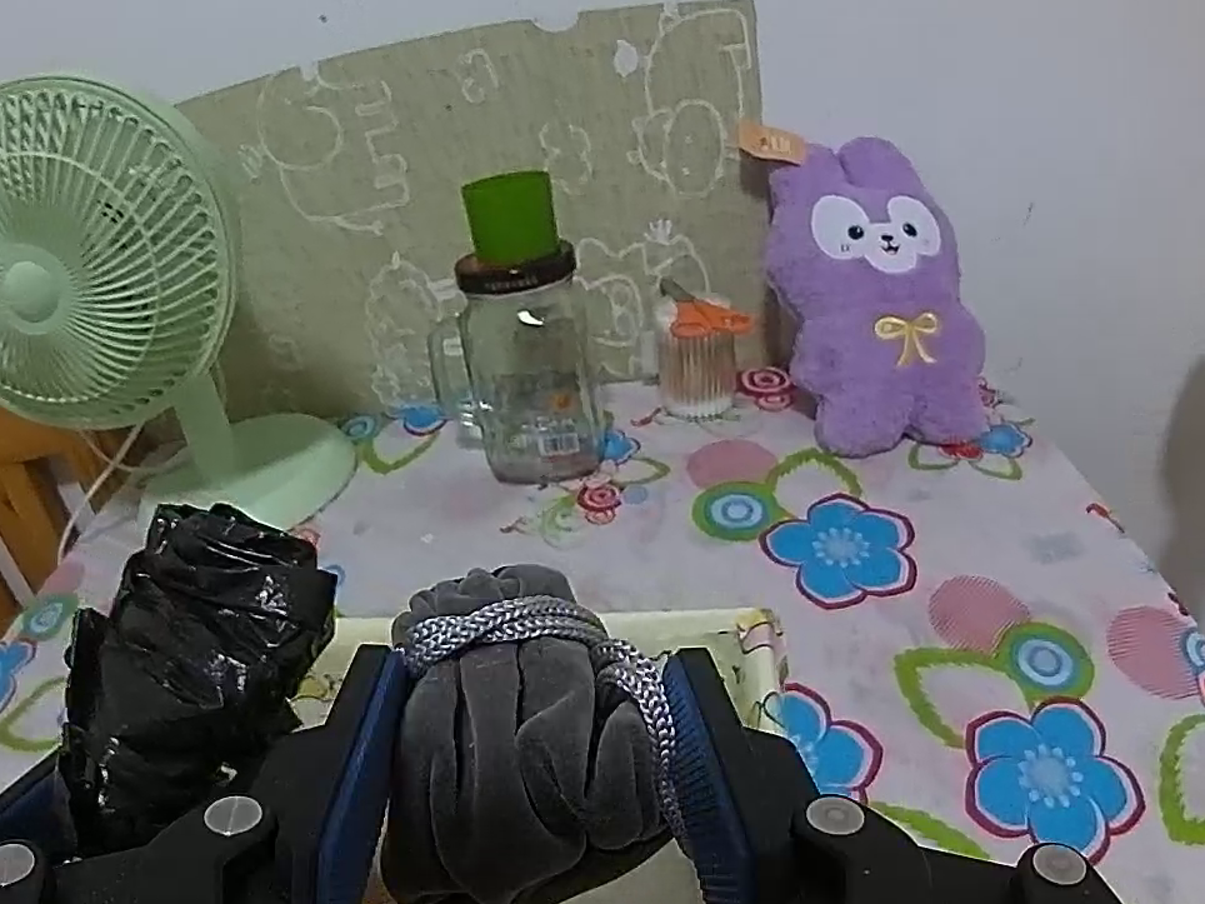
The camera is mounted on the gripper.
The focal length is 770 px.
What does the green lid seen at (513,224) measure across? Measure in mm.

48mm.

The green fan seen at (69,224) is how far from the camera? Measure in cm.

32.4cm.

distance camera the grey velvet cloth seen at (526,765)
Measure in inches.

4.0in.

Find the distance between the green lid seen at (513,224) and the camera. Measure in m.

0.417m.

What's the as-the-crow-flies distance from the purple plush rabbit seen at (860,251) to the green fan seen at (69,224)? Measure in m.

0.455m.

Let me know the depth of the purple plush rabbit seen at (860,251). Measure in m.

0.439m.

